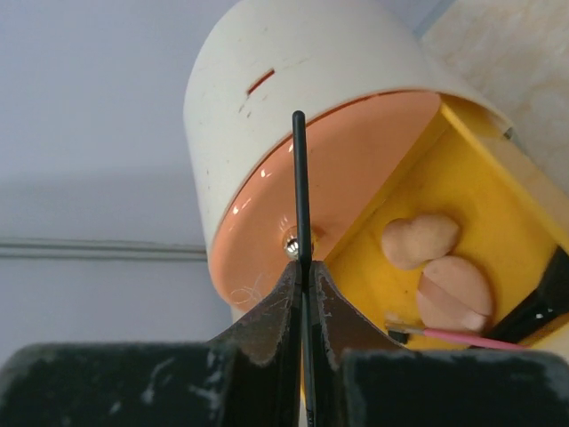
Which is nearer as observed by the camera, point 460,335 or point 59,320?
point 460,335

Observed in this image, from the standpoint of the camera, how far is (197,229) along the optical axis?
82.0 cm

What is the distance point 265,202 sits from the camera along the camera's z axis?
217mm

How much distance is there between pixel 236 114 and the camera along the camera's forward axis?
24.1 centimetres

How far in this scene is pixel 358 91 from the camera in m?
0.193

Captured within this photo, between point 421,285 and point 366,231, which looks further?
point 366,231

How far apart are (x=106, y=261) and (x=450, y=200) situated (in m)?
0.727

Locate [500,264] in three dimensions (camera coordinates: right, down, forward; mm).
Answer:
(138, 33, 232)

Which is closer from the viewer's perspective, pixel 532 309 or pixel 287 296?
pixel 287 296

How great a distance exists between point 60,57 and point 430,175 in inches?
15.91

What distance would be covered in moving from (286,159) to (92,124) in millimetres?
415

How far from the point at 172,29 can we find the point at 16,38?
151mm

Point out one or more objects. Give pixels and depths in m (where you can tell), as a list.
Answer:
- drawer (483, 192): 0.248 m
- thin black stick (299, 178)
- black brush (556, 288): 0.191 m
- pink-handled brush (467, 338): 0.234 m

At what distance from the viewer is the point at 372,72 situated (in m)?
0.203

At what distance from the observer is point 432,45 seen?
41.8 centimetres

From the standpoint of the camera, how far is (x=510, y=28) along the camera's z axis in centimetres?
34.1

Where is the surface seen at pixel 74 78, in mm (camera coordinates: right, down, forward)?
(-238, -153, 457)

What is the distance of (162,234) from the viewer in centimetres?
81.3
